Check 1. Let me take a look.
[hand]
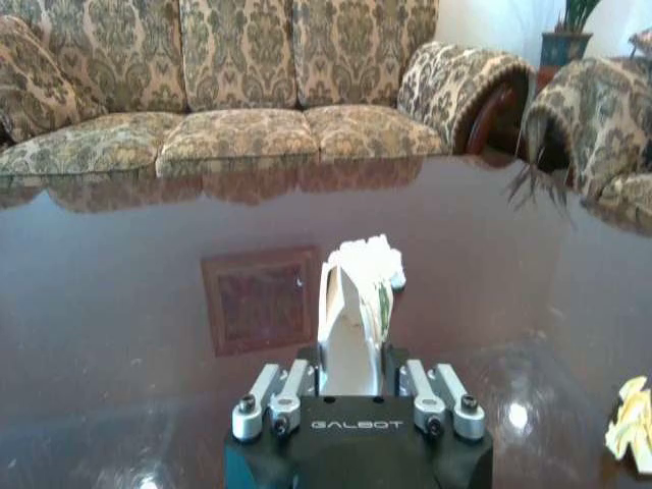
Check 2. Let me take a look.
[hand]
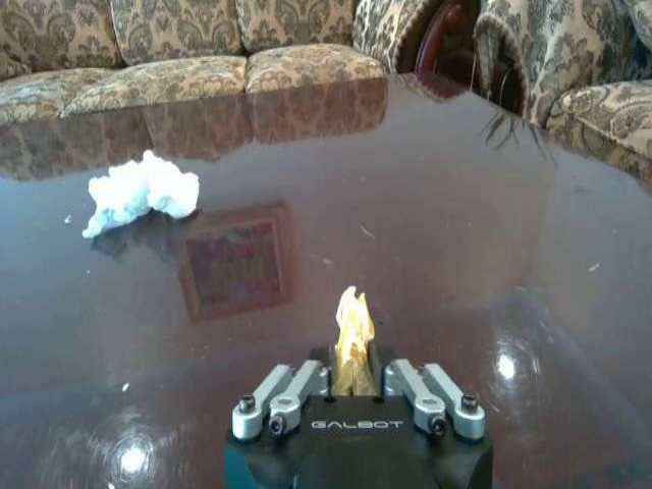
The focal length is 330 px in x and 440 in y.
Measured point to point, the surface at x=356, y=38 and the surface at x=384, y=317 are 1.53 m apart.
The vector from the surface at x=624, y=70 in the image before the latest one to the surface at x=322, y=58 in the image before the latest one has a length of 1.20 m.
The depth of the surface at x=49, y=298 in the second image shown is 0.29 m.
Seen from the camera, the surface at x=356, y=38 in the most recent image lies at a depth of 1.57 m.
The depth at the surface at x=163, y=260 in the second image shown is 0.32 m.
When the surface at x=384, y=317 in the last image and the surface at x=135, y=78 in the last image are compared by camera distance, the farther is the surface at x=135, y=78 in the last image.
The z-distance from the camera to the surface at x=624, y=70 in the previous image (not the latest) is 1.09 m.
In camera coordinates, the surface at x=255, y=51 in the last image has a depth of 1.58 m.
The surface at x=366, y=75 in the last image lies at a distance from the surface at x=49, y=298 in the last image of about 1.07 m.
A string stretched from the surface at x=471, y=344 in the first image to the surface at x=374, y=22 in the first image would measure 1.61 m.
